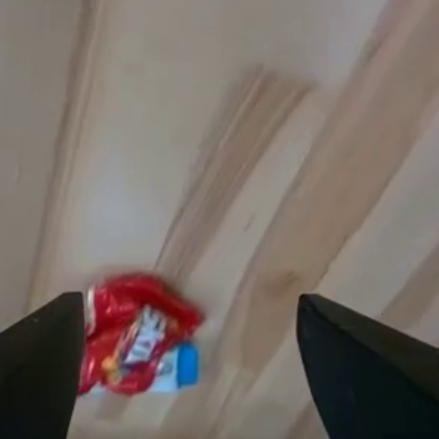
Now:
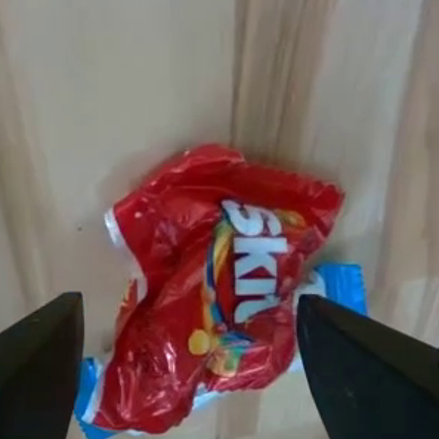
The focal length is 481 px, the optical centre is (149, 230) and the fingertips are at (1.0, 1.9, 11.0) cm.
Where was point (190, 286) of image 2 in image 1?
[113, 337]
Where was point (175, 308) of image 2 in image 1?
[102, 343]
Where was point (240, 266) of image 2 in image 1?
[139, 337]
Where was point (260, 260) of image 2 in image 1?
[149, 338]
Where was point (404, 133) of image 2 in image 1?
[239, 296]
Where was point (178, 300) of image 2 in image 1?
[105, 341]
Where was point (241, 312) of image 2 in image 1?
[130, 358]
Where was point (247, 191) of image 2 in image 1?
[158, 302]
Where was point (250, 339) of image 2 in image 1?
[131, 370]
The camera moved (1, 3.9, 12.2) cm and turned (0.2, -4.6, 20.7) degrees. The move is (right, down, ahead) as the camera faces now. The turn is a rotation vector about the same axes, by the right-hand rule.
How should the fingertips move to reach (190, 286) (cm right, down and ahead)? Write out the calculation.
Match in image 1: (113, 337)
Lens distortion: small
Without the rotation = (113, 337) rotated by (-0.2, 4.6, -20.7) degrees = (191, 338)
Disparity in y = 338 − 286 = 52 px
Pixels from centre = 338 − 230 = 108 px
Depth = (focal length × move down − pixels from centre × move ahead) ÷ disparity = (481 × 3.9 − 108 × 12.2) ÷ 52 = (1875.9 − 1317.6) ÷ 52 = 558.3 ÷ 52 = 10.7 cm
Right of the camera = (x − centre x) × depth ÷ focal length = (190 − 149) × 10.7 ÷ 481 = 0.9 cm
Down from the camera = (y − centre y) × depth ÷ focal length = (286 − 230) × 10.7 ÷ 481 = 1.2 cm
Offset = (right, down, depth) − fingertips = (0.9, 1.2, 10.7) − (1.0, 1.9, 11.0) = (-0.1, -0.7, -0.3) cm
Would the fingertips close on that exact spot? yes
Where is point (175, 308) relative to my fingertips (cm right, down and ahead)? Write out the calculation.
Match in image 1: (102, 343)
Lens distortion: small
Without the rotation = (102, 343) rotated by (-0.2, 4.6, -20.7) degrees = (183, 347)
Disparity in y = 347 − 308 = 39 px
Pixels from centre = 347 − 230 = 117 px
Depth = (focal length × move down − pixels from centre × move ahead) ÷ disparity = (481 × 3.9 − 117 × 12.2) ÷ 39 = (1875.9 − 1427.4) ÷ 39 = 448.5 ÷ 39 = 11.5 cm
Right of the camera = (x − centre x) × depth ÷ focal length = (175 − 149) × 11.5 ÷ 481 = 0.6 cm
Down from the camera = (y − centre y) × depth ÷ focal length = (308 − 230) × 11.5 ÷ 481 = 1.9 cm
Offset = (right, down, depth) − fingertips = (0.6, 1.9, 11.5) − (1.0, 1.9, 11.0) = (-0.4, 0.0, 0.5) cm
Would the fingertips close on that exact spot? maybe
